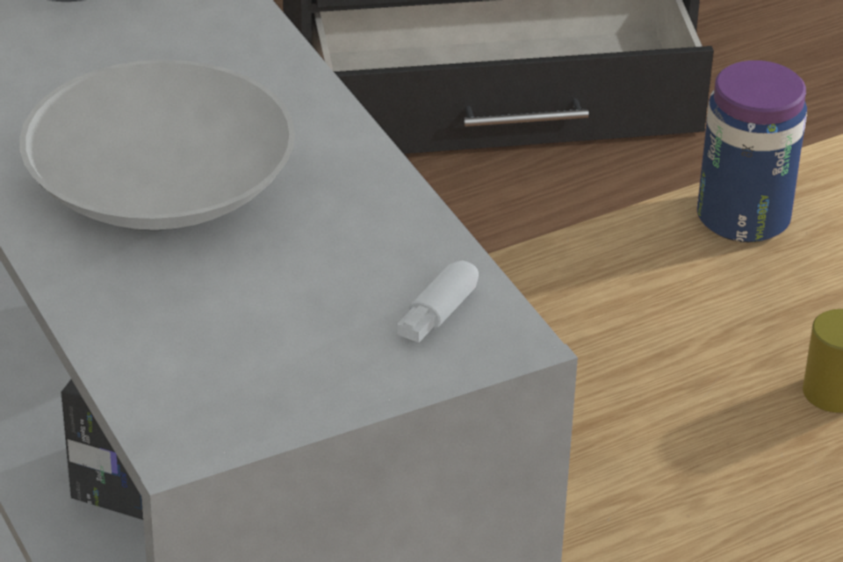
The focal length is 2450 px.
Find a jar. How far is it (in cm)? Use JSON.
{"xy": [752, 151], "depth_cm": 188.8}
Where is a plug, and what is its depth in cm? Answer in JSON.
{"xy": [438, 300], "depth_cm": 114.6}
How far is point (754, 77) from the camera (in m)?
1.901
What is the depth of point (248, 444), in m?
1.086
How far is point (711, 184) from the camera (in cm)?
192.9
